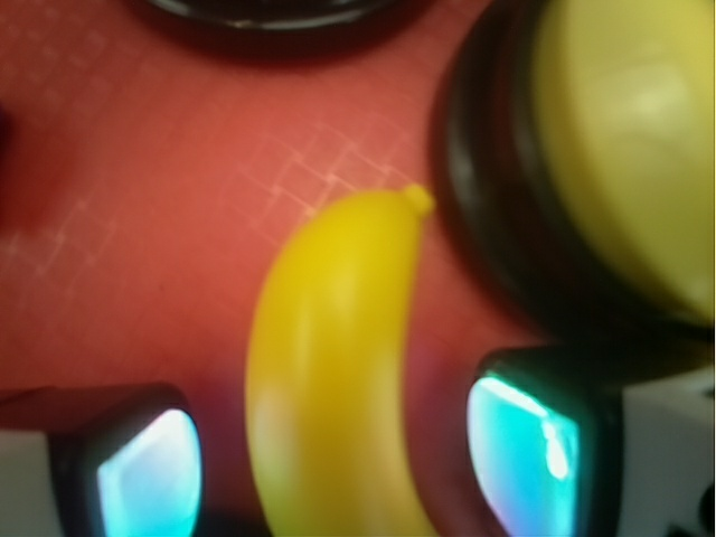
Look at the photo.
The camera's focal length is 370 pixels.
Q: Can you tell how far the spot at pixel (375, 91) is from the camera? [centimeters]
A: 7.8 centimeters
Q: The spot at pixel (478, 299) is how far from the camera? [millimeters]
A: 76 millimeters
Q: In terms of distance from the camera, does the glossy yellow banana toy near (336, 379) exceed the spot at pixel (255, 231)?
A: no
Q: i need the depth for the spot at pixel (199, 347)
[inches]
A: 2.8 inches
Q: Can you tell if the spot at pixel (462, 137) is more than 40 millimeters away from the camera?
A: yes
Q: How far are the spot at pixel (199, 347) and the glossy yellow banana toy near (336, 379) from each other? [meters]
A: 0.033 meters
